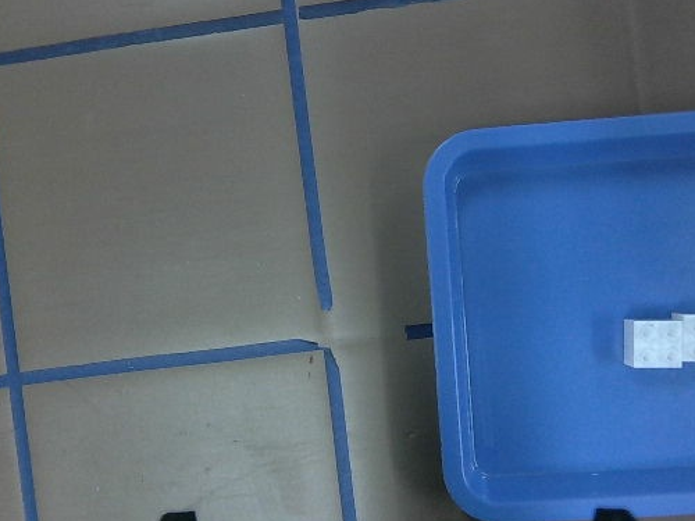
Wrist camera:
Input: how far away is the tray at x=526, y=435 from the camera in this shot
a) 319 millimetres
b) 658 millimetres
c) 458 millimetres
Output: c)
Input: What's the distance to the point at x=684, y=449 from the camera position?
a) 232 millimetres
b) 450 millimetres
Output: b)
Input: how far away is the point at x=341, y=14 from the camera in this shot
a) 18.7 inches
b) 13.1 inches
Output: a)
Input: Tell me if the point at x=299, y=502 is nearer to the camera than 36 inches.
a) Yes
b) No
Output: a)
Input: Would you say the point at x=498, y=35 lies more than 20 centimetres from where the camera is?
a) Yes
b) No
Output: a)
